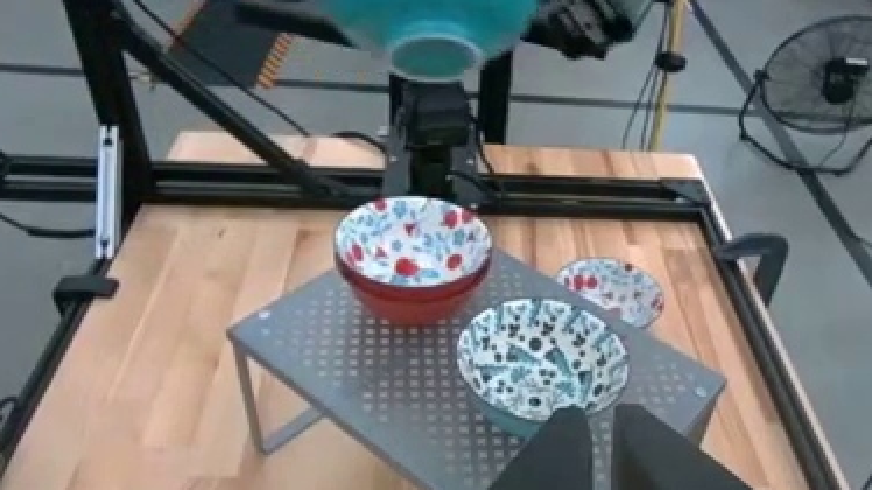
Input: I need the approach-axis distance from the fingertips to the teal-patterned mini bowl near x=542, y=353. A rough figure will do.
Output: 36 cm.
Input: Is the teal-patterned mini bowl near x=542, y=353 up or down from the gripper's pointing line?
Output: Down.
